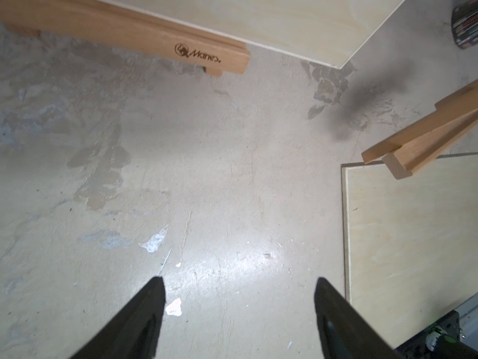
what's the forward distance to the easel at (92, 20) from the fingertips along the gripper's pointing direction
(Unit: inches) 3.9 in.
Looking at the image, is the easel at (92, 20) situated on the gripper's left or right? Left.
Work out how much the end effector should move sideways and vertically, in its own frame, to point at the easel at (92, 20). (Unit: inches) Left: 3.8 in / up: 4.5 in.
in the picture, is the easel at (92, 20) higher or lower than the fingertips Higher.
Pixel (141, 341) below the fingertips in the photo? Yes.
